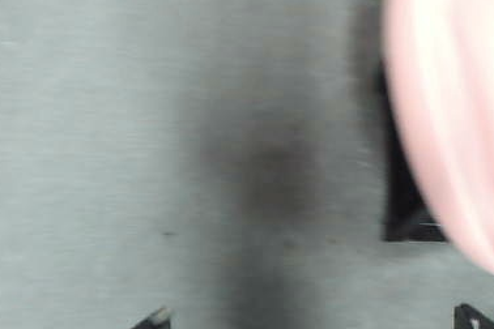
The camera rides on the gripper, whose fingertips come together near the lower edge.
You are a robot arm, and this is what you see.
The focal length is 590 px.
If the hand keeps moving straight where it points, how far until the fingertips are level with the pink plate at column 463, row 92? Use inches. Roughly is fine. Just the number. 10
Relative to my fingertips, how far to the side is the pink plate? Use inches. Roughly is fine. right 4
